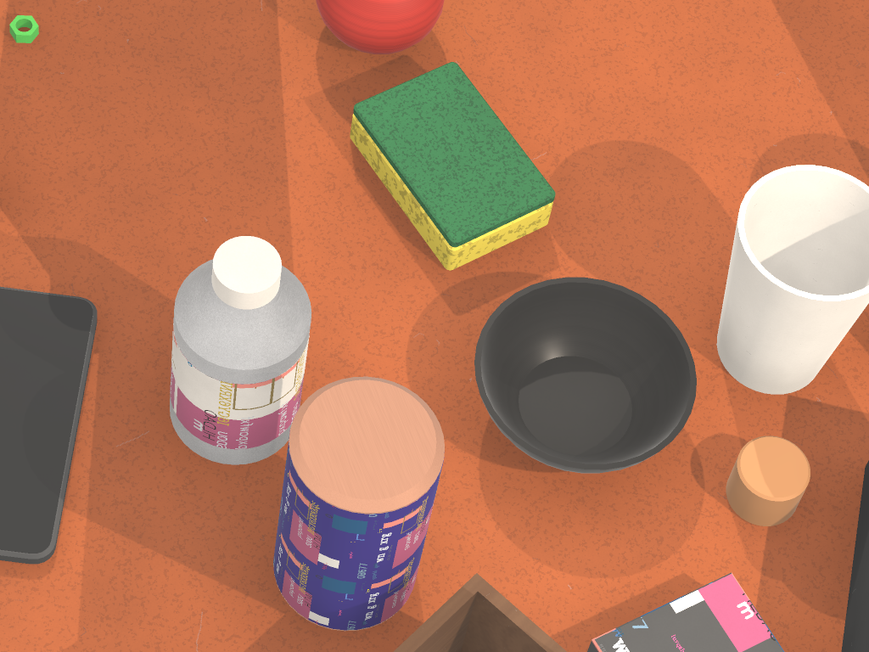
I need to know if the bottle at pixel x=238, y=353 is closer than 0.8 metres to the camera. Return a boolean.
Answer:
false
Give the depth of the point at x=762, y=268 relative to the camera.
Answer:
1.17 metres
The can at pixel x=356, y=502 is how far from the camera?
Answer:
1.06 metres
